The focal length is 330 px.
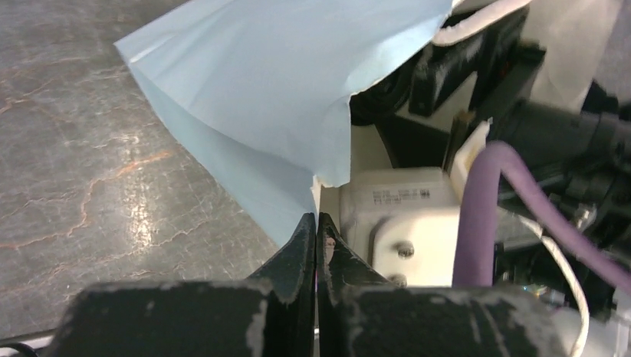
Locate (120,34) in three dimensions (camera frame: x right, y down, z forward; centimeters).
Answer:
(-18.5, -13.7, 31.6)

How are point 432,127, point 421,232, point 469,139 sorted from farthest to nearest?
1. point 432,127
2. point 469,139
3. point 421,232

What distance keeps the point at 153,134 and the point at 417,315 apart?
355 millimetres

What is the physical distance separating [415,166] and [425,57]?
101 millimetres

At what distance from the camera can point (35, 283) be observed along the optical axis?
0.317m

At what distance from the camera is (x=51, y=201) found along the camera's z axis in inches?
12.33

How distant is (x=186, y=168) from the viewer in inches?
13.79

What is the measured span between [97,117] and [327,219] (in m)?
0.293

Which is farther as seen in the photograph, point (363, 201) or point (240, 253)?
point (240, 253)

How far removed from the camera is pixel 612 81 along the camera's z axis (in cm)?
56.9

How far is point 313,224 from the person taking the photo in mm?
126

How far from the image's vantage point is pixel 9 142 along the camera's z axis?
0.298 metres

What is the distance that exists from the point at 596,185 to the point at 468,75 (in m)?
0.070

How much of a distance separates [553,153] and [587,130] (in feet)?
0.055

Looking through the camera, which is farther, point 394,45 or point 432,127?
point 432,127

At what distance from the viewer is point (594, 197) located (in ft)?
0.442

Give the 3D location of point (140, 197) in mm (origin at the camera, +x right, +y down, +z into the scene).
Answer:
(-178, 19, 339)

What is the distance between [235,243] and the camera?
1.238ft

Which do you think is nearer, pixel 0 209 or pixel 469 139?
pixel 469 139

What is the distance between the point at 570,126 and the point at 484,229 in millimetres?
102

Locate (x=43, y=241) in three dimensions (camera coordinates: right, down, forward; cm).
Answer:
(-25.7, 6.0, 31.5)

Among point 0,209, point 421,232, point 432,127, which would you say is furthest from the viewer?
point 0,209

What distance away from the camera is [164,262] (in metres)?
0.354
